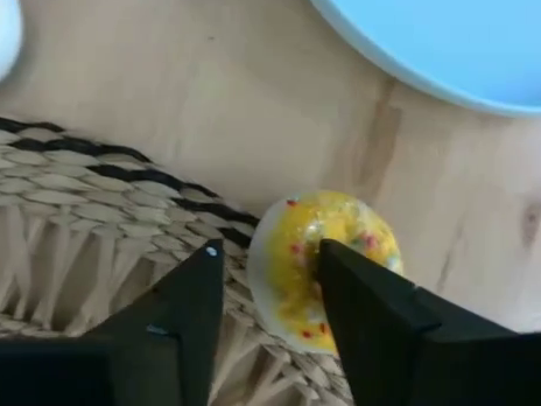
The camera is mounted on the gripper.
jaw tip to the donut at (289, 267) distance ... 0.2 inches.
